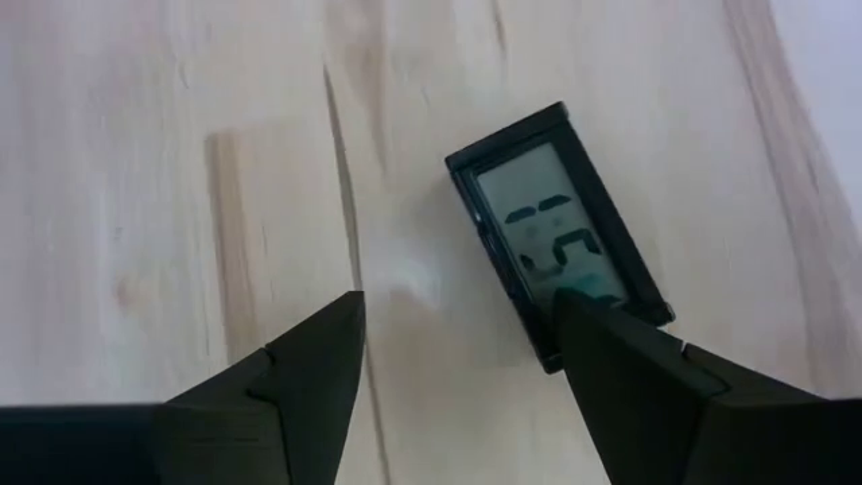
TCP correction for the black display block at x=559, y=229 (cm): right by 2.2, up by 1.9
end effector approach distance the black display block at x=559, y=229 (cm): 0.9
